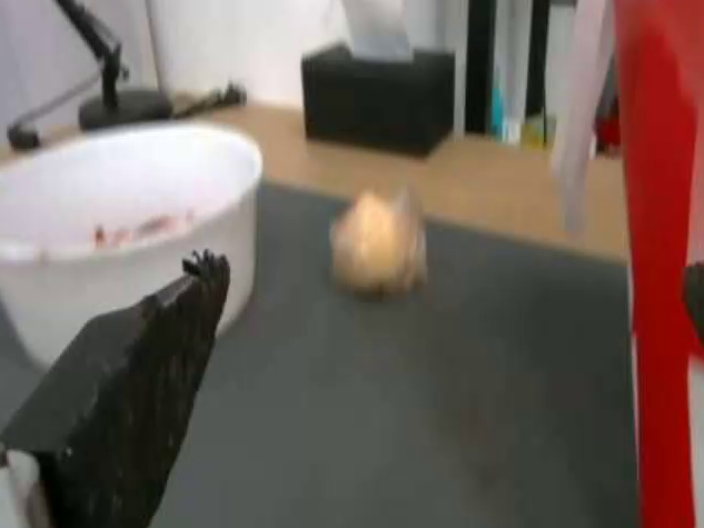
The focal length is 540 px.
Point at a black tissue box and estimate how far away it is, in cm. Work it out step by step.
Position in the image: (360, 101)
Edges: (304, 94), (452, 105)
Apparent span = √((452 − 304)² + (105 − 94)²) = 148 px
True span ≈ 22.3 cm
Distance from the camera = focal length × true span / apparent span = 540 × 22.3 / 148 = 81.4 cm
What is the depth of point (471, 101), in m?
0.97
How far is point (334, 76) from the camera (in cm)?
78.2
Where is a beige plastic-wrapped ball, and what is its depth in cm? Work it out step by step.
Position in the image: (379, 240)
Edges: (331, 242), (424, 242)
Apparent span = 424 − 331 = 93 px
True span ≈ 8.3 cm
Distance from the camera = focal length × true span / apparent span = 540 × 8.3 / 93 = 48.2 cm
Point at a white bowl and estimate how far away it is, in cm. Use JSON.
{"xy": [30, 218], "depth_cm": 47.3}
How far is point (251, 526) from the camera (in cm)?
32.1
